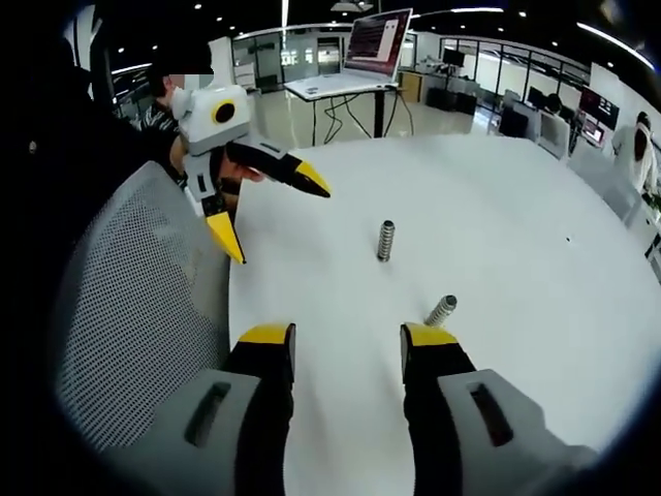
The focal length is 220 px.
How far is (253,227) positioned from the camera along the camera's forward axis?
340 mm

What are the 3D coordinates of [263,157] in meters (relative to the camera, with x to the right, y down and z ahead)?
(-0.082, -0.088, 0.219)

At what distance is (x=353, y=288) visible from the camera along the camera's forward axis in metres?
0.252

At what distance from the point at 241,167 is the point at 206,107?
10.3cm

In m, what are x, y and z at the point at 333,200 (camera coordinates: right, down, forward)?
(-0.010, -0.065, 0.387)

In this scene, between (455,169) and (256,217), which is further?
(455,169)

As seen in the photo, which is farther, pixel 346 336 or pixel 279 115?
pixel 279 115

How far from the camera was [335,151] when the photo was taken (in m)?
0.553

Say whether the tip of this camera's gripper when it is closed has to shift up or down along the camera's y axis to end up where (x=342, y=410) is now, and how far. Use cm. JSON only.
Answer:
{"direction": "down", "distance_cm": 9.3}

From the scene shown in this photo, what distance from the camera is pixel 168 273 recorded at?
0.631 ft

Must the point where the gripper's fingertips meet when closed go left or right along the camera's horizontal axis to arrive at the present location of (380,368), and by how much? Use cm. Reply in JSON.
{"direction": "right", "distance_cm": 3.6}

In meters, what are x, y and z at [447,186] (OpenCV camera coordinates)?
(0.237, -0.111, 0.426)

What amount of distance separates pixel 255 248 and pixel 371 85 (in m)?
0.539

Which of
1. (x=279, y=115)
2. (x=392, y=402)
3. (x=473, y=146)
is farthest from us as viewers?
(x=279, y=115)

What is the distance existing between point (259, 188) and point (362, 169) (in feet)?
0.746

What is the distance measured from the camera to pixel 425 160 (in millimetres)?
513

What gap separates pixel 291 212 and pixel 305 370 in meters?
0.257

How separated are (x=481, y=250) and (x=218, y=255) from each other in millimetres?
400

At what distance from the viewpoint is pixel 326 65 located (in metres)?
3.664

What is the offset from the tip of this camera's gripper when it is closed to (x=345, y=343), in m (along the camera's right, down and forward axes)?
(0.003, 0.045, 0.077)

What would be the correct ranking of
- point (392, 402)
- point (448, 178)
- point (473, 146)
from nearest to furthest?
point (392, 402)
point (448, 178)
point (473, 146)

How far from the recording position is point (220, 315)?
0.803 feet

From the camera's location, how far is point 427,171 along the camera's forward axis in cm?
47.3

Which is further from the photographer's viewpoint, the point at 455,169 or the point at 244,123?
the point at 455,169

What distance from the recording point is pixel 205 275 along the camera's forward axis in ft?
0.816

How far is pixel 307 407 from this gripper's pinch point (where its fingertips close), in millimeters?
102

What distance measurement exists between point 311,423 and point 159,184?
0.323m
